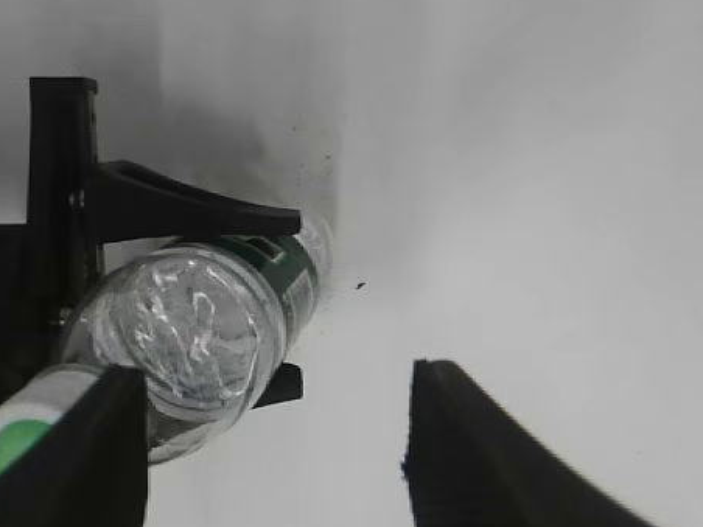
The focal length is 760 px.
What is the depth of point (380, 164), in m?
0.30
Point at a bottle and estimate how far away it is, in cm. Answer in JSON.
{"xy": [206, 314], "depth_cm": 22.7}
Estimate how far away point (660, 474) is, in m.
0.30
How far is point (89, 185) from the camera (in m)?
0.24
